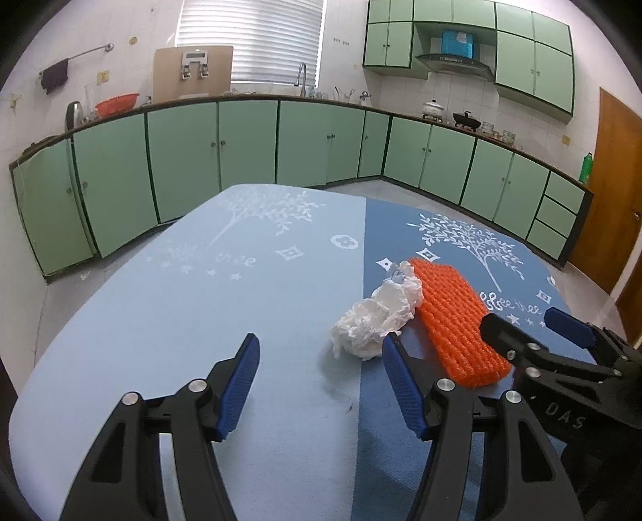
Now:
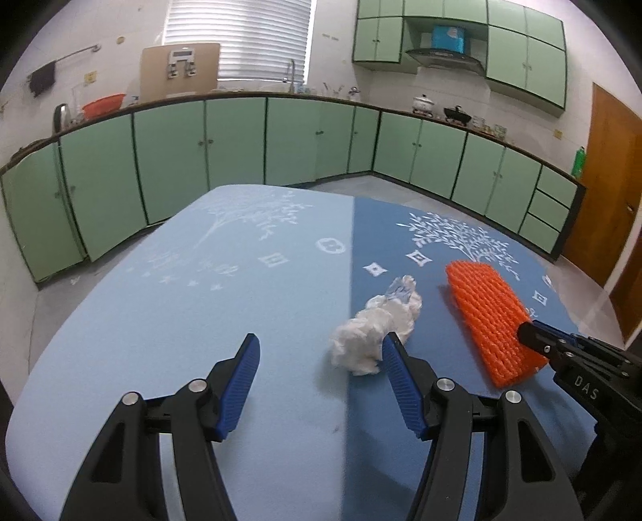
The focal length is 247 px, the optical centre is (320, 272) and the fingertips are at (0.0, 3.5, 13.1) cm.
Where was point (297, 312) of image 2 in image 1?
[312, 302]
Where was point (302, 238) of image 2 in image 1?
[317, 234]
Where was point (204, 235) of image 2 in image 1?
[222, 229]
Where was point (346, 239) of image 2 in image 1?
[359, 236]
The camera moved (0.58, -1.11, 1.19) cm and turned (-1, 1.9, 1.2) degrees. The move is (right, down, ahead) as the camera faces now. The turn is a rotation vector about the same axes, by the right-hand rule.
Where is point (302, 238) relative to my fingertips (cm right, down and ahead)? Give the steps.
Same point in image 1: (317, 234)
Lens distortion: small
With the camera's turn undone = (317, 234) rotated by (1, -1.9, -1.2) degrees = (308, 230)
Parallax in y = 230 - 238 = -8 px, too small to triangulate
Depth by eye: about 28.7 cm
Right of the camera = (x - centre x) * depth / focal length = (302 - 320) * 28.7 / 247 = -2.1 cm
Down from the camera = (y - centre y) * depth / focal length = (238 - 272) * 28.7 / 247 = -4.0 cm
Offset = (right, down, depth) - fingertips = (-2.1, -4.0, 28.7) - (0.0, 3.5, 13.1) = (-2.1, -7.5, 15.6) cm
Would the fingertips close on that exact spot? no
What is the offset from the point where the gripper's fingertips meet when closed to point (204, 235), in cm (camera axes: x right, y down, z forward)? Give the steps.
Same point in image 1: (222, 229)
Lens distortion: small
With the camera's turn undone = (222, 229) rotated by (1, -1.9, -1.2) degrees = (211, 226)
Parallax in y = 226 - 235 = -9 px, too small to triangulate
Depth by eye: about 27.6 cm
Right of the camera: about -14.2 cm
Down from the camera: about -4.6 cm
Offset = (right, down, depth) - fingertips = (-14.2, -4.6, 27.6) - (0.0, 3.5, 13.1) = (-14.2, -8.1, 14.5) cm
Would the fingertips close on that exact spot? no
